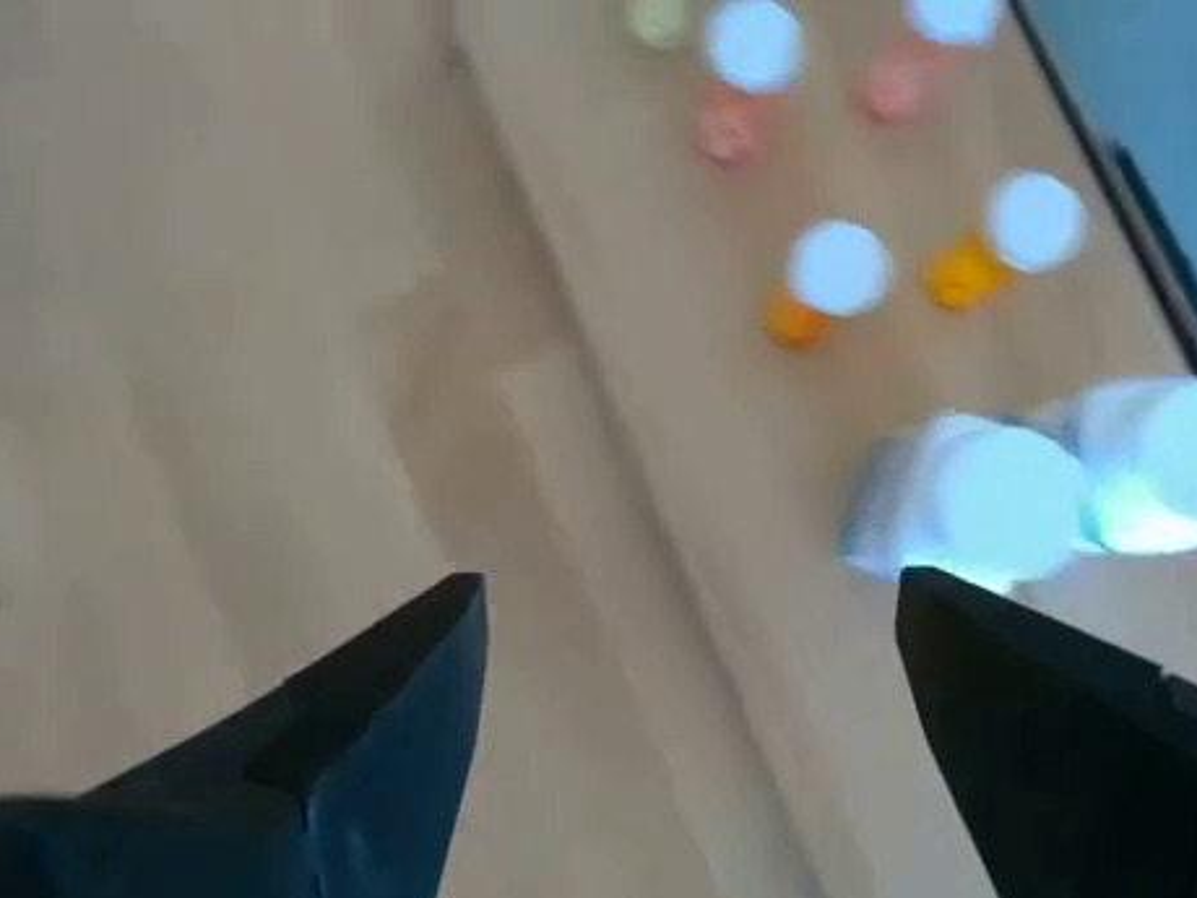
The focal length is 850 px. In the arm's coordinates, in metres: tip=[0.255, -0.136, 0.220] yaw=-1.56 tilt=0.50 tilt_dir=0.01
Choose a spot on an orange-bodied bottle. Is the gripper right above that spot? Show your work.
Orange-bodied bottle: at (938, 50)
Where the gripper would land: (645, 592)
Error right in the picture ≈ 0.092 m
Error up in the picture ≈ 0.175 m
Picture right, in the arm's axes = (cos(yaw), sin(yaw)) = (cos(-1.56), sin(-1.56)) = (0.011, -1.000)
Picture up, in the arm's axes = (-sin(yaw), cos(yaw)) = (1.000, 0.011)
Move = error right × picture right + error up × picture up = 0.092 × (0.011, -1.000) + 0.175 × (1.000, 0.011) = (0.176, -0.090) m
Goal = tip + move = (0.255, -0.136) + (0.176, -0.090) = (0.431, -0.226) m
Distance to move = √(0.176² + (-0.090)²) = 0.198 m
Lined up (within 0.02 m)? 0.198 ≥ 0.02, so no
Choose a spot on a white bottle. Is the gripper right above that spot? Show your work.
White bottle: at (1180, 446)
Where the gripper would land: (645, 592)
Error right in the picture ≈ 0.129 m
Error up in the picture ≈ 0.038 m
Picture right, in the arm's axes = (cos(yaw), sin(yaw)) = (cos(-1.56), sin(-1.56)) = (0.011, -1.000)
Picture up, in the arm's axes = (-sin(yaw), cos(yaw)) = (1.000, 0.011)
Move = error right × picture right + error up × picture up = 0.129 × (0.011, -1.000) + 0.038 × (1.000, 0.011) = (0.039, -0.129) m
Goal = tip + move = (0.255, -0.136) + (0.039, -0.129) = (0.294, -0.265) m
Distance to move = √(0.039² + (-0.129)²) = 0.135 m
Lined up (within 0.02 m)? 0.135 ≥ 0.02, so no
